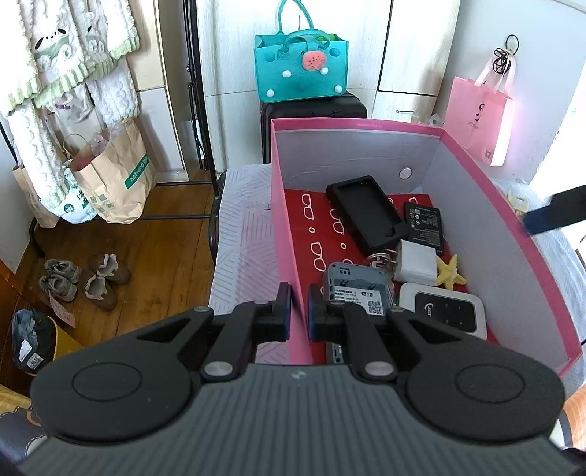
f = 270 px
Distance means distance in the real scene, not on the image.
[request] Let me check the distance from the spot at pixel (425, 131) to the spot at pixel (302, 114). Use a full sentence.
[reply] The direct distance between the spot at pixel (425, 131) and the spot at pixel (302, 114) works out to 0.613 metres.
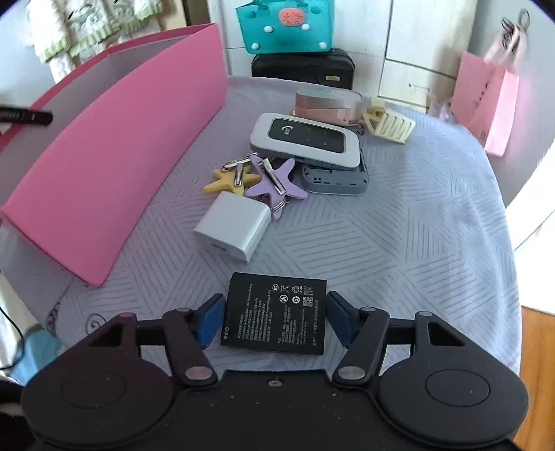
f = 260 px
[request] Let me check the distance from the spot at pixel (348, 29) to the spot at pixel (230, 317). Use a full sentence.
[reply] The direct distance between the spot at pixel (348, 29) and the spot at pixel (230, 317) works out to 1.080 metres.
